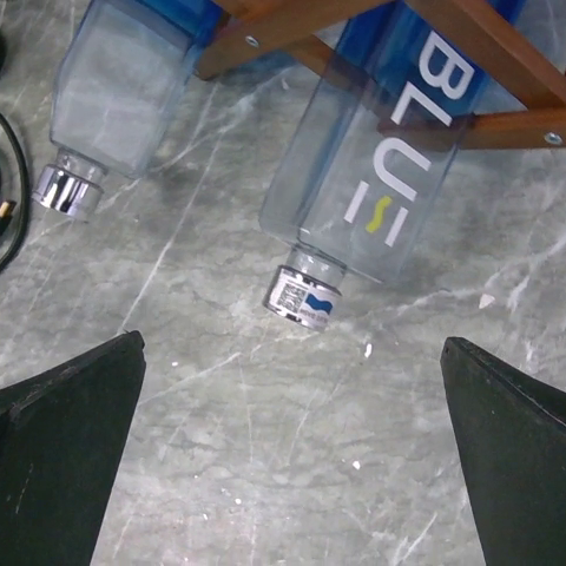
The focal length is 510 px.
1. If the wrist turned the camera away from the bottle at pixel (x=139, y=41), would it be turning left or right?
right
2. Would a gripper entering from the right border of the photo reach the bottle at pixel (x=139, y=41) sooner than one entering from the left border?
no
